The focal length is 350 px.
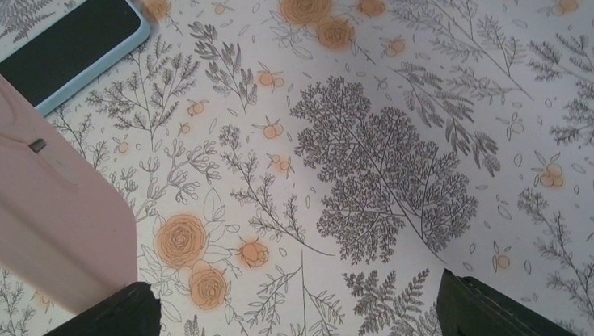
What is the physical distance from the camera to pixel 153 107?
29.3cm

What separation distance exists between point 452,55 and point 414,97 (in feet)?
0.150

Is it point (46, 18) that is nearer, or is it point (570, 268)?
point (570, 268)

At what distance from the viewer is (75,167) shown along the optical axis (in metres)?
0.107

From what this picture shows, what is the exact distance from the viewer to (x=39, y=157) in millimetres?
91

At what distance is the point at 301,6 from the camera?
0.302 m

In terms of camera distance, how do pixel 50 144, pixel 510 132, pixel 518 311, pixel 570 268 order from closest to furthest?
pixel 518 311 → pixel 50 144 → pixel 570 268 → pixel 510 132

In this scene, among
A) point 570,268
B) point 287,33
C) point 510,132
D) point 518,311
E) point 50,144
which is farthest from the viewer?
point 287,33

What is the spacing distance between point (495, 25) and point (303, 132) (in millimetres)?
171

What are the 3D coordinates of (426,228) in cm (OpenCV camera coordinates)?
(8.6, 4.0, 22.9)

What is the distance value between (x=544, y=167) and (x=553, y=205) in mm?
26

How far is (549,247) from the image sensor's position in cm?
21.4

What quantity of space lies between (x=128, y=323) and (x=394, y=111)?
0.736 feet

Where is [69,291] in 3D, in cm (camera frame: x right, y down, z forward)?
(-5.3, 2.9, 8.0)

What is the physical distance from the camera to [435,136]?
9.77 inches

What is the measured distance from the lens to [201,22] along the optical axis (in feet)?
1.029

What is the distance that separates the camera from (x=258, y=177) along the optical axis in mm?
259

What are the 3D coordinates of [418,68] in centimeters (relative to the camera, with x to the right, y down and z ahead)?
(9.3, -7.6, 26.7)

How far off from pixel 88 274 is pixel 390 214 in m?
0.192

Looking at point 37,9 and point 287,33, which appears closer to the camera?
point 287,33

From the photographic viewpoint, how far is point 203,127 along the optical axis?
280mm

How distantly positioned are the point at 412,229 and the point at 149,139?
0.705 feet

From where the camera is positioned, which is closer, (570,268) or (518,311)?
(518,311)
